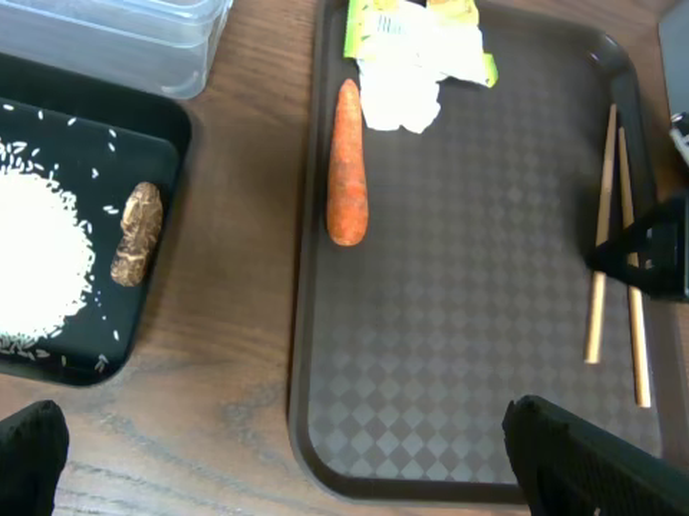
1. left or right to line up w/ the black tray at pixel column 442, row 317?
right
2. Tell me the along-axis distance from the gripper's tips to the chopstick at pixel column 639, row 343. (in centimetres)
22.6
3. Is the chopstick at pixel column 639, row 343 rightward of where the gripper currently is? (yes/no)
Yes.
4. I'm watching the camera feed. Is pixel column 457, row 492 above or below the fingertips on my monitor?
Below.
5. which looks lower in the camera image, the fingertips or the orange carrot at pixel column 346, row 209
The fingertips.
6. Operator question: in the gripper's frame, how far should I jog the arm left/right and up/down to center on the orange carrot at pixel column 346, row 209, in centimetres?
4.0 right, 3.7 down
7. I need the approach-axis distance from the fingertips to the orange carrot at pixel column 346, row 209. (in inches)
9.0
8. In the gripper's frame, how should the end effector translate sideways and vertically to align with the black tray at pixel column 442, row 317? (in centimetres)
11.3 right, 11.6 down
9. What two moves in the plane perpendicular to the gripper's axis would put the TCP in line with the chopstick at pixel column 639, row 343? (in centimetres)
27.6 right, 14.7 down
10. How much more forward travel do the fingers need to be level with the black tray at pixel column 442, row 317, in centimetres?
21.5
